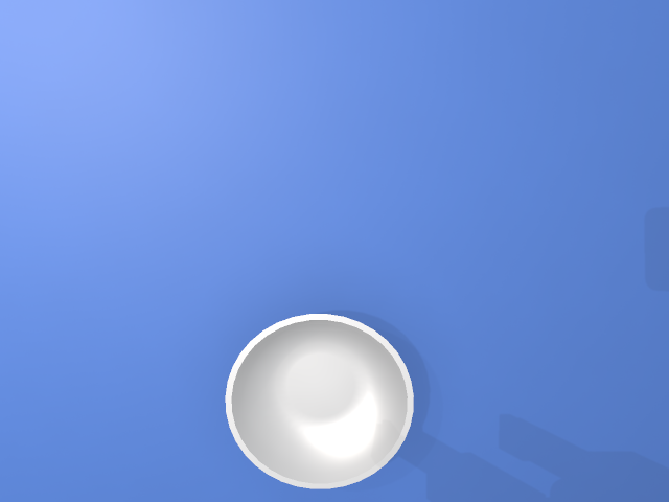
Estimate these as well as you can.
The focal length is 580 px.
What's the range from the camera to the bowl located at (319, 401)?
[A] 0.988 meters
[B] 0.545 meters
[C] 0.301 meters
C

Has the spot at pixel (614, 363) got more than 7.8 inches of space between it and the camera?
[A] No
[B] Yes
B

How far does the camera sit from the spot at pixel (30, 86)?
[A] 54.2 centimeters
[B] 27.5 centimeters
B

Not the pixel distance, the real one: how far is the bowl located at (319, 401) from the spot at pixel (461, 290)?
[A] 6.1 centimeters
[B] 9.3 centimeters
B

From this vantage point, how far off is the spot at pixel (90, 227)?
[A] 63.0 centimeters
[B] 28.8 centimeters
B

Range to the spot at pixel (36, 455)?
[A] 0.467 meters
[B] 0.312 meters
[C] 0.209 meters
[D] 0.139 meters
B

